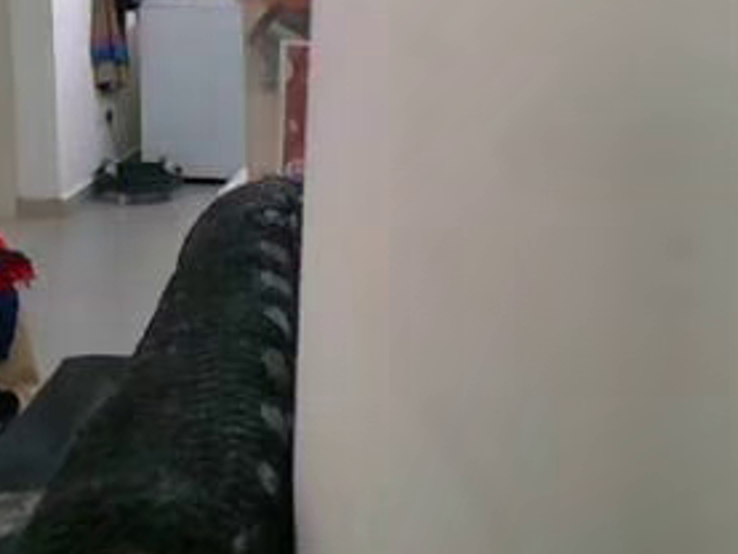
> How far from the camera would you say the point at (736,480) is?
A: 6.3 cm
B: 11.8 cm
A
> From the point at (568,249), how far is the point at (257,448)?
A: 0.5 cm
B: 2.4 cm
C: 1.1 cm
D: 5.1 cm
B
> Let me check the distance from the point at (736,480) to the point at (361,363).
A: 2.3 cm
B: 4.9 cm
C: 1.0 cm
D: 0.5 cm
A
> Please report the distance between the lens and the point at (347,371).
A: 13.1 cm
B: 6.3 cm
B
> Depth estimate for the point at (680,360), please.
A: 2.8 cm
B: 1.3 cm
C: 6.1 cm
C
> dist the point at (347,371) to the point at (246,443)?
1.0 cm.
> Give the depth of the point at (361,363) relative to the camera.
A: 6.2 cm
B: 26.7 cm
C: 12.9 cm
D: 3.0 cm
A
